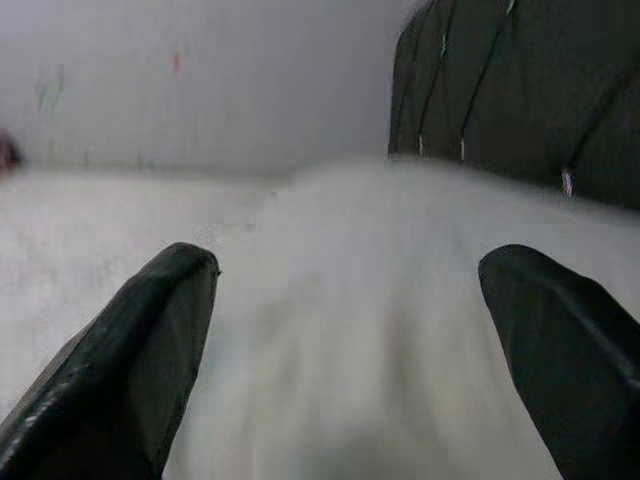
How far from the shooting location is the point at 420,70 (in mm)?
920

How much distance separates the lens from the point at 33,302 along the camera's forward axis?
0.467 metres

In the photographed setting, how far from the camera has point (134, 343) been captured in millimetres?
61

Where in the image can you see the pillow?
(401, 300)

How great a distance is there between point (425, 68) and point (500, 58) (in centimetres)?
38.1

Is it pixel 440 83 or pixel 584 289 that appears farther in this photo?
pixel 440 83

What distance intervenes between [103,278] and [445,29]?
71.7cm

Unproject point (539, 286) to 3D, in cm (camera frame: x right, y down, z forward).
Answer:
(4.3, 1.0, 7.9)

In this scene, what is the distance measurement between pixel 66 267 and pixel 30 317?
14.6cm

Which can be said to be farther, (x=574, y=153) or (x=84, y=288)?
(x=84, y=288)

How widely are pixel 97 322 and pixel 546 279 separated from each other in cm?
8.0

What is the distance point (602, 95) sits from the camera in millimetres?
329

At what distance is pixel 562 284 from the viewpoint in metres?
0.075

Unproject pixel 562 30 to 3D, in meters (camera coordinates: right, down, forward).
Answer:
(0.230, -0.194, 0.386)

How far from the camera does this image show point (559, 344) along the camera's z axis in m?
0.073

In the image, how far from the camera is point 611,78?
0.320m

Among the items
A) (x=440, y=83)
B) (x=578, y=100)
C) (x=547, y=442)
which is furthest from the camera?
(x=440, y=83)

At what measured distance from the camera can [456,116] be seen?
0.671 metres
